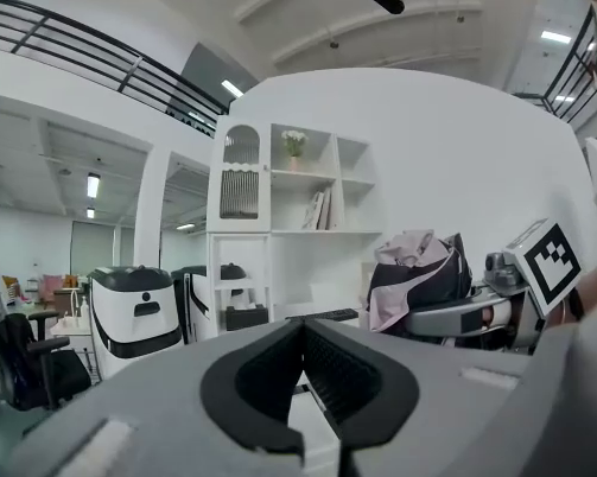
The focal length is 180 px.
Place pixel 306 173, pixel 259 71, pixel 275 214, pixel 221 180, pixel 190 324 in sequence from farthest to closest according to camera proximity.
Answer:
pixel 259 71 > pixel 190 324 > pixel 275 214 > pixel 306 173 > pixel 221 180

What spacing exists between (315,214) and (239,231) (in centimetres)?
44.0

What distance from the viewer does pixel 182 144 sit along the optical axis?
1.829 m

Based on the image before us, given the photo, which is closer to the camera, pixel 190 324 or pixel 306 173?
pixel 306 173

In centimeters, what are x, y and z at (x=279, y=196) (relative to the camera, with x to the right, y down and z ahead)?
(-12.5, -27.8, 115.4)

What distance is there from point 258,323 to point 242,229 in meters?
0.490

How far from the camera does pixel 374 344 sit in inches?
2.90

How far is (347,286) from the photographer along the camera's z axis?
117.8 cm

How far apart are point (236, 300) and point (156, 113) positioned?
2280 millimetres

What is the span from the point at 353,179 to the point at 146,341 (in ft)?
5.275

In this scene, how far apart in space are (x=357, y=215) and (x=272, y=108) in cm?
176.6

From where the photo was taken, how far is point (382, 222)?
1.048 m

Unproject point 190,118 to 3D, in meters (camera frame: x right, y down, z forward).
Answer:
(-1.618, -1.802, 2.128)

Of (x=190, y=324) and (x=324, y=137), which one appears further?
(x=190, y=324)

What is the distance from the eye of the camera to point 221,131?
0.819 meters

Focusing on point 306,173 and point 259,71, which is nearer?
point 306,173

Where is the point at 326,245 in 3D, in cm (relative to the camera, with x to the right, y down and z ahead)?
(21.2, 4.9, 131.5)

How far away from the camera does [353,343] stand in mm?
77

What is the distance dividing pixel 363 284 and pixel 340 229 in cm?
42.6

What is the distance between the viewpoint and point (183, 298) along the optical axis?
1.416 meters

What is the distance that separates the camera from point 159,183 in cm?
163.6

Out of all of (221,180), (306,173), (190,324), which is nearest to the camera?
(221,180)

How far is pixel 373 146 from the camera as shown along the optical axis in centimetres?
111.1
